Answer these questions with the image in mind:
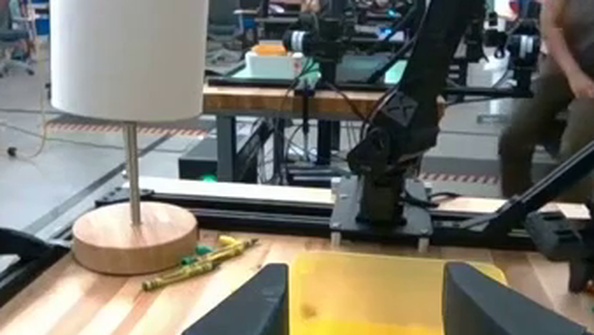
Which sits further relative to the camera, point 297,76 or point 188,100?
point 297,76

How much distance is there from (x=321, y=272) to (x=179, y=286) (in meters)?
0.15

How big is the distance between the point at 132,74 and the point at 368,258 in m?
0.33

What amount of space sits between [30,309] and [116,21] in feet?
0.95

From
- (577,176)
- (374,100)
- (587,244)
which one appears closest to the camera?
(587,244)

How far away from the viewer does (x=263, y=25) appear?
3052 mm

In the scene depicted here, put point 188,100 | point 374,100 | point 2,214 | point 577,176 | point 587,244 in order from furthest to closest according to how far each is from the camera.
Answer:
point 2,214 > point 374,100 > point 577,176 > point 188,100 > point 587,244

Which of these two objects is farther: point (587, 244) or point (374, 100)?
point (374, 100)

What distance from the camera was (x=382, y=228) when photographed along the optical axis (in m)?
0.71

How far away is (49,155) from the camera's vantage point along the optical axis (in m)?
4.16

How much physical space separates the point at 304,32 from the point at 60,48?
1.22 m

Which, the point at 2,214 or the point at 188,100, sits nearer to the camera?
the point at 188,100

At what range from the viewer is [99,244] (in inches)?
24.43

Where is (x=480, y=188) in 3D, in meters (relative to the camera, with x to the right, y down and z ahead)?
(1.096, 0.127, 3.332)

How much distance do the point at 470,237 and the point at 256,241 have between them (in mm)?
267

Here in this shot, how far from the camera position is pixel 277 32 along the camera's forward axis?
305.4 cm

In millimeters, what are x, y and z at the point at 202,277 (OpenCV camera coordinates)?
(-102, 121, 618)

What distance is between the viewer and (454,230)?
2.291 feet

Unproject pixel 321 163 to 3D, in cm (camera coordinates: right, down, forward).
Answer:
(13.2, -1.5, 298.5)

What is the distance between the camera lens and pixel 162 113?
0.57 meters

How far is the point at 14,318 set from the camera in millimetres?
540

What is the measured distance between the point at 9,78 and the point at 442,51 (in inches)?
250.02

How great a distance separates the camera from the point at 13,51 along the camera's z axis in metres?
5.93
